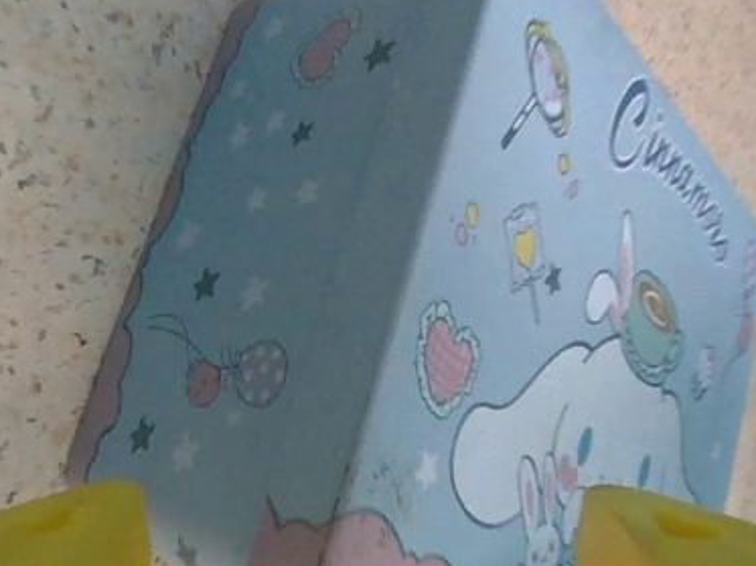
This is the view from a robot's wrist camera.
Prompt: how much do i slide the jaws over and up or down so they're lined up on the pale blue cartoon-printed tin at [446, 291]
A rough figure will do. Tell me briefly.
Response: 13mm to the right and 9mm up should do it.

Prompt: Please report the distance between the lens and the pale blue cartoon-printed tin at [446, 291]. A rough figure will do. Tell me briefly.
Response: The depth is 124mm.

